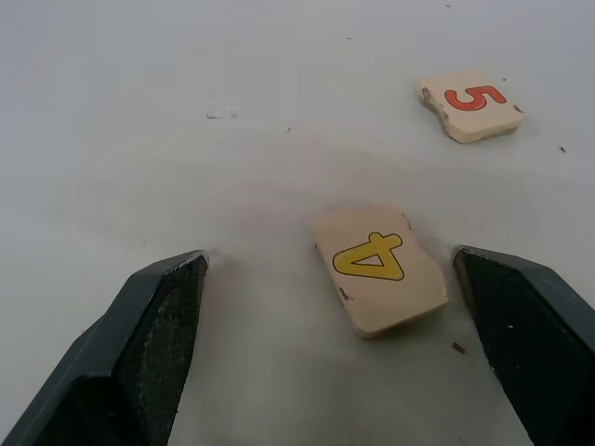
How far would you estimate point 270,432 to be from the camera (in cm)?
8.1

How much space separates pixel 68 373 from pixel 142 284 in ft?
0.068

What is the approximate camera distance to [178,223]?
115 millimetres

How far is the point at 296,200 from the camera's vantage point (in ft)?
0.388

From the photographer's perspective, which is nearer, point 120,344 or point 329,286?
point 120,344

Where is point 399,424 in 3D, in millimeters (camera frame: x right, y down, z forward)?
(23, 45, 80)

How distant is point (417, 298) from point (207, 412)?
5.7cm

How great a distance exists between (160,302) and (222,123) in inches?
3.52

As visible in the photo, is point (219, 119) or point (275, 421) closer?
point (275, 421)

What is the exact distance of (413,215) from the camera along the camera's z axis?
0.368 ft

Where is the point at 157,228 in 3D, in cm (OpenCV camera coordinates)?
(-4.4, 0.2, 11.5)

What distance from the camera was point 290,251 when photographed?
0.108 meters

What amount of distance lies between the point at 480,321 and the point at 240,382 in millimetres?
60

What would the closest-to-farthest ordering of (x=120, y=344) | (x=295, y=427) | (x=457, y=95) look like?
1. (x=120, y=344)
2. (x=295, y=427)
3. (x=457, y=95)

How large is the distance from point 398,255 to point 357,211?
0.020m

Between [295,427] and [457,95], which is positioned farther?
[457,95]

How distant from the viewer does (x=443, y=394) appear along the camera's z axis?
0.272 feet

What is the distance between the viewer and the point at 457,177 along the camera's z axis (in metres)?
0.120

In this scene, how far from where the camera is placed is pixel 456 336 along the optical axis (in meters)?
0.091

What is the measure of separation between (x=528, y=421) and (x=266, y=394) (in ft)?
0.177

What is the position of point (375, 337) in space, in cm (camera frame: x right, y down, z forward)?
(2.0, 2.9, 9.2)

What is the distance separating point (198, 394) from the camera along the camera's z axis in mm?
86

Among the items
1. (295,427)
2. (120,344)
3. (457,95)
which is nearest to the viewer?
(120,344)
